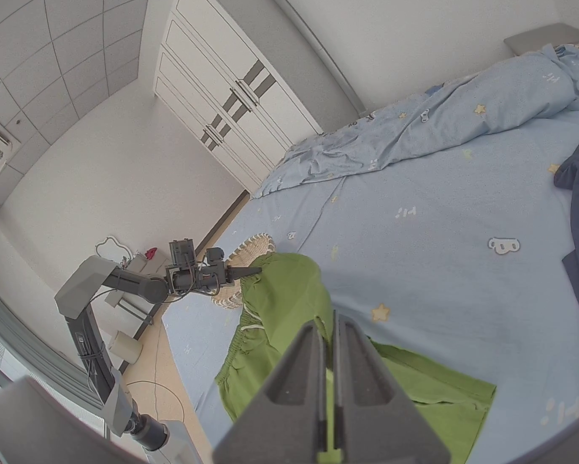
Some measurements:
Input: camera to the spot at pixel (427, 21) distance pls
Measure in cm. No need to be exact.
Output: 78
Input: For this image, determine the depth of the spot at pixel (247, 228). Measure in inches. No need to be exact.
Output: 45
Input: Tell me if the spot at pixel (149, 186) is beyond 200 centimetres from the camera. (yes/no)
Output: yes
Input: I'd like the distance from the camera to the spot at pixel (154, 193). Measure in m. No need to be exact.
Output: 3.11
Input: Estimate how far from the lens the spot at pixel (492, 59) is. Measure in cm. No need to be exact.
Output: 69
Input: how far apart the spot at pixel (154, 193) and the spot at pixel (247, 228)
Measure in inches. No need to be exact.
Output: 109
